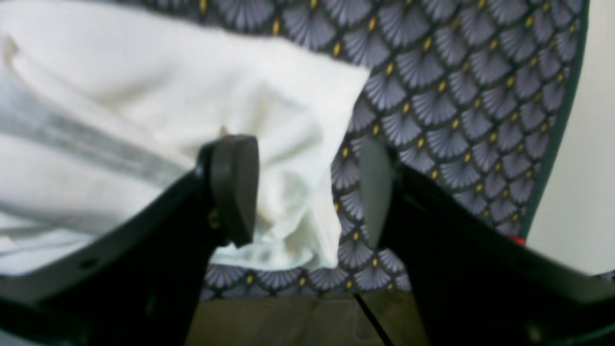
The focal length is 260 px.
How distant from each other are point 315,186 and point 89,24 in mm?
134

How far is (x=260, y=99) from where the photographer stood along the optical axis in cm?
13.2

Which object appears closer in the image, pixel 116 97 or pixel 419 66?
pixel 116 97

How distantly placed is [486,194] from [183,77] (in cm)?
23.8

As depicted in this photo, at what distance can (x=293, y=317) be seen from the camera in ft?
3.431

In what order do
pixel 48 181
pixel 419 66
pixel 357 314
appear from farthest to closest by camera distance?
pixel 357 314
pixel 419 66
pixel 48 181

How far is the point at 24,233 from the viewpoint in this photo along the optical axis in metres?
0.137

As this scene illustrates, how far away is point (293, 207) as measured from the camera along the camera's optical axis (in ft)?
0.499

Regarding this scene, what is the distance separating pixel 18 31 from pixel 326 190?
0.171 meters

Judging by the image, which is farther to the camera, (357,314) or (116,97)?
(357,314)

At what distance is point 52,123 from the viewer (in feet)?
0.345

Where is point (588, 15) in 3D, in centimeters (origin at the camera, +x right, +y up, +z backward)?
(22.1, 12.5, -20.2)

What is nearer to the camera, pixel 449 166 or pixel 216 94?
pixel 216 94

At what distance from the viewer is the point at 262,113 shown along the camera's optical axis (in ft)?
0.440

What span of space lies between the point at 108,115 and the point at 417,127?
181 millimetres

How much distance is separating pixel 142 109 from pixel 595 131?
363 mm

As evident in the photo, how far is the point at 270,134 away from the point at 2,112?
109 millimetres

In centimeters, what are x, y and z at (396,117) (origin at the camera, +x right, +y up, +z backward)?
(6.2, 3.9, -18.5)

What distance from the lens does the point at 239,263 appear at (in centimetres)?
16.8

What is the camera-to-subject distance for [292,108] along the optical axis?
0.133m

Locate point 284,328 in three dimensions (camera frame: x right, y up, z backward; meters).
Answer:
(-0.094, -0.618, -1.045)

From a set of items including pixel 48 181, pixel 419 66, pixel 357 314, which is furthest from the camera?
pixel 357 314

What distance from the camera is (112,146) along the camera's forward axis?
0.110 meters
